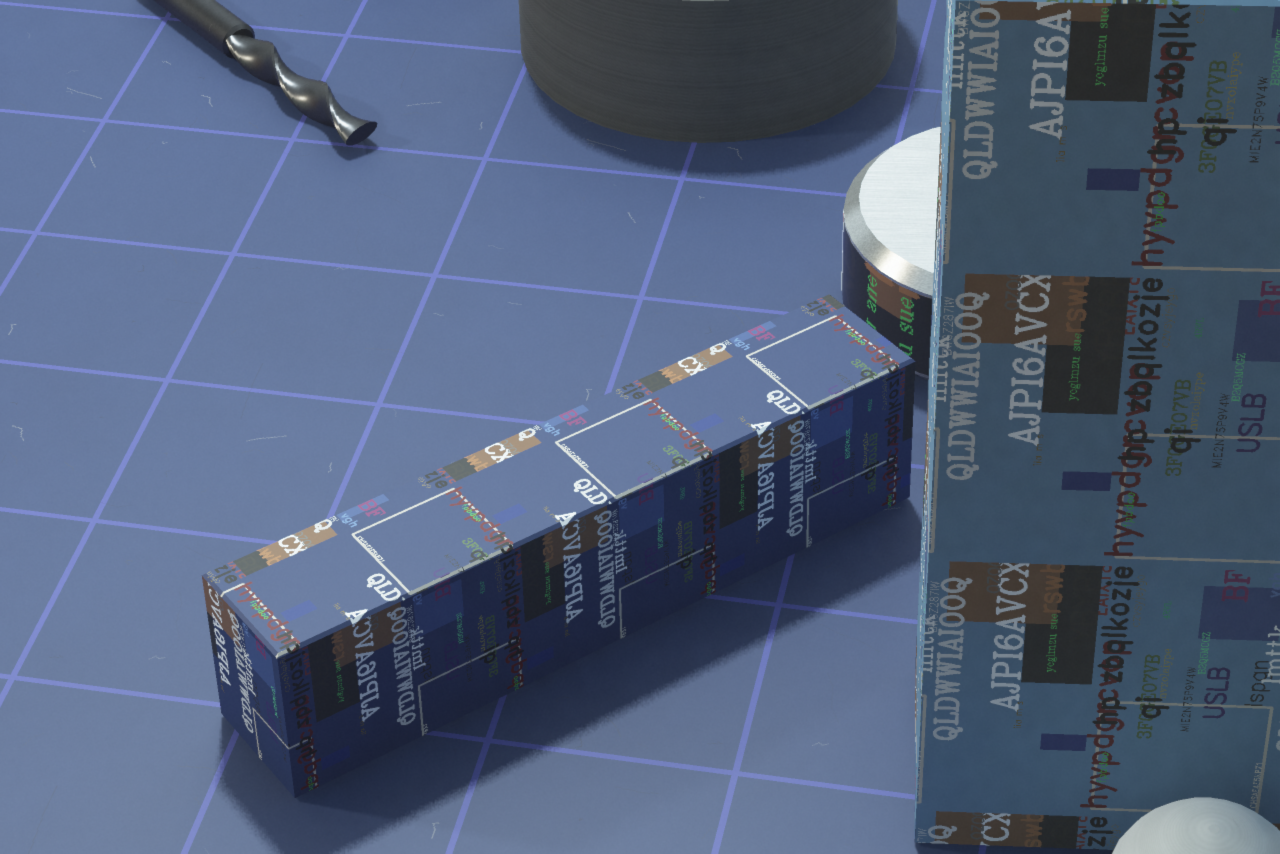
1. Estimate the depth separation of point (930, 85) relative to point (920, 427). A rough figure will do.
approx. 13 centimetres
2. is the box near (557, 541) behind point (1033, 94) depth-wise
yes
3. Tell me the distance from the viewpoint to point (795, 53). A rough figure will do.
approx. 92 centimetres
